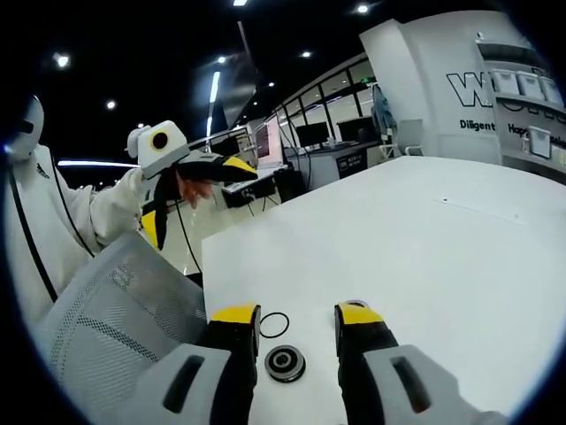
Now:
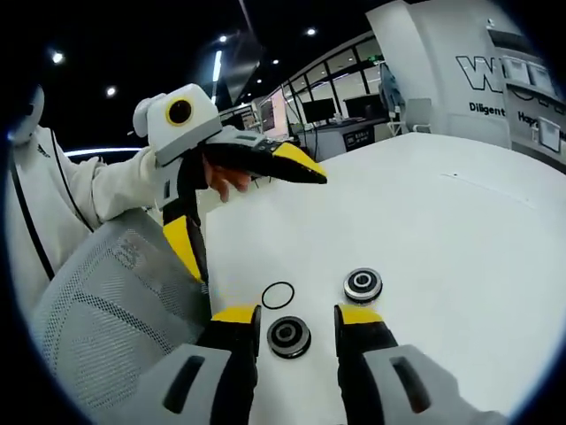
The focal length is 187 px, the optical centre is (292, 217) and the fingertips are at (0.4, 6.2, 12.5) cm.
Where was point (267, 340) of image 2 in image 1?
[265, 367]
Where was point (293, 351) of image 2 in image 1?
[289, 376]
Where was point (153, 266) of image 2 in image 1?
[148, 289]
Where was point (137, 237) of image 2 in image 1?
[136, 262]
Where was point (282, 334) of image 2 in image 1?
[279, 361]
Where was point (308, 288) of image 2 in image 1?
[301, 316]
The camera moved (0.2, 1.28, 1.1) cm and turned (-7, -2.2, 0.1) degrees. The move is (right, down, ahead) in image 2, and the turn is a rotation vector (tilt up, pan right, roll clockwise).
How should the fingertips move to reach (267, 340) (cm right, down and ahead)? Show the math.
Same point in image 1: (265, 367)
Lens distortion: too large to triangulate
Estimated depth ≈ 15.3 cm
Right of the camera ≈ -2.5 cm
Down from the camera ≈ 12.0 cm
Offset = (right, down, depth) - fingertips = (-2.5, 12.0, 15.3) - (0.4, 6.2, 12.5) = (-2.9, 5.8, 2.8) cm
Is that point where the fingertips would close? no
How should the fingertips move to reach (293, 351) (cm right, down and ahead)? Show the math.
Same point in image 1: (289, 376)
Lens distortion: too large to triangulate
Estimated depth ≈ 13.6 cm
Right of the camera ≈ 0.1 cm
Down from the camera ≈ 12.0 cm
Offset = (right, down, depth) - fingertips = (0.1, 12.0, 13.6) - (0.4, 6.2, 12.5) = (-0.3, 5.8, 1.1) cm
Is that point where the fingertips would close? no
